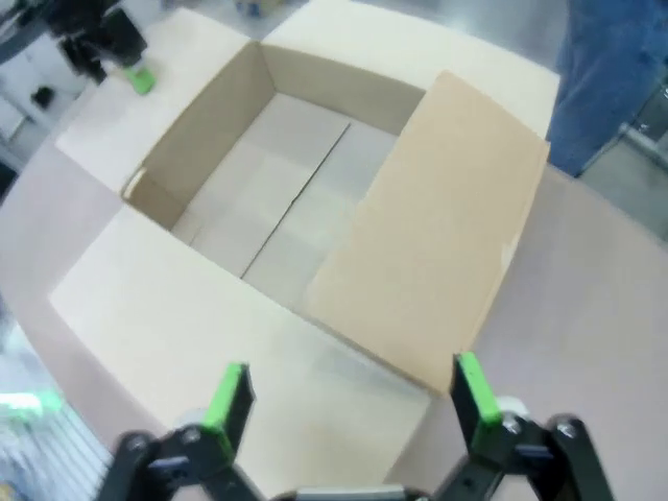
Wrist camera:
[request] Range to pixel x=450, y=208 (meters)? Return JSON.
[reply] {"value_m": 0.27}
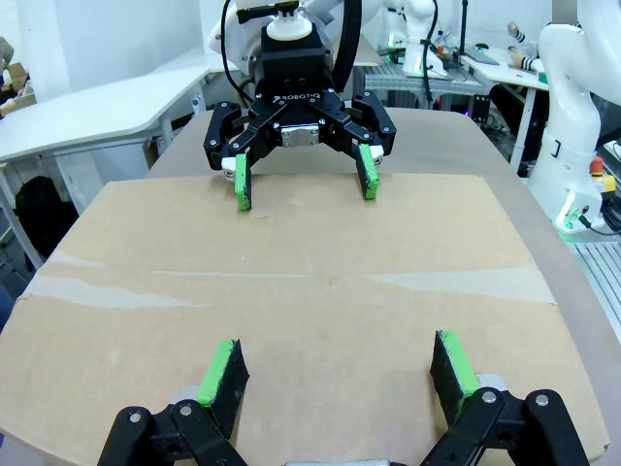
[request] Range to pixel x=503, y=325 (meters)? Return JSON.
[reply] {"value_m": 0.16}
